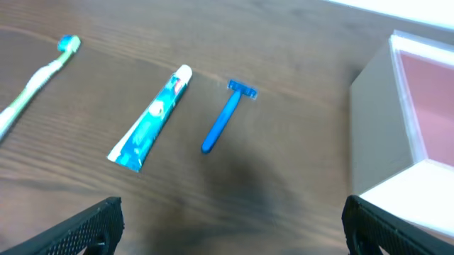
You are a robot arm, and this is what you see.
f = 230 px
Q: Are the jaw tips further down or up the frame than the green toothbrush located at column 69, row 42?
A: down
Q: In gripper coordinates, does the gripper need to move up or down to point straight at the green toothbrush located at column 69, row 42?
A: up
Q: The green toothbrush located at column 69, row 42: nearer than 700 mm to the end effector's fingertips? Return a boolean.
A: true
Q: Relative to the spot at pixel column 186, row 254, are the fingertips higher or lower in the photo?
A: higher
